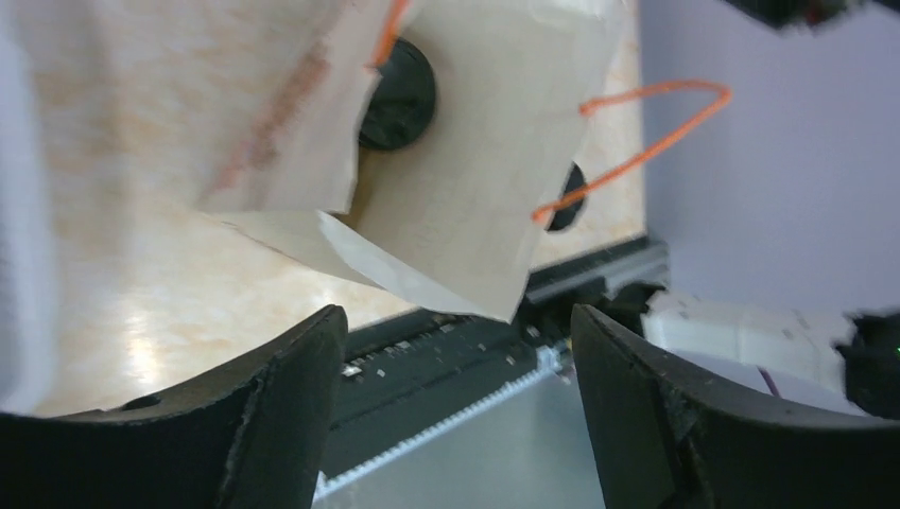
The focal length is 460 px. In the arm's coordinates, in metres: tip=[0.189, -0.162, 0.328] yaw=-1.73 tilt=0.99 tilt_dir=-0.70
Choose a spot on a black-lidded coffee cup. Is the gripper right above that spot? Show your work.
Black-lidded coffee cup: pixel (399, 93)
Going straight down, the gripper lands at: (231, 256)
Gap right in the picture ≈ 0.100 m
Gap up in the picture ≈ 0.130 m
Picture right, in the arm's axes = (cos(yaw), sin(yaw)) = (cos(-1.73), sin(-1.73)) = (-0.159, -0.987)
Picture up, in the arm's axes = (-sin(yaw), cos(yaw)) = (0.987, -0.159)
Move = gap right × picture right + gap up × picture up = 0.100 × (-0.159, -0.987) + 0.130 × (0.987, -0.159) = (0.112, -0.119) m
Target = tip + move = (0.189, -0.162) + (0.112, -0.119) = (0.301, -0.281) m
Length of the move = √(0.112² + (-0.119)²) = 0.163 m
Lined up (within 0.02 m)? 0.163 ≥ 0.02, so no
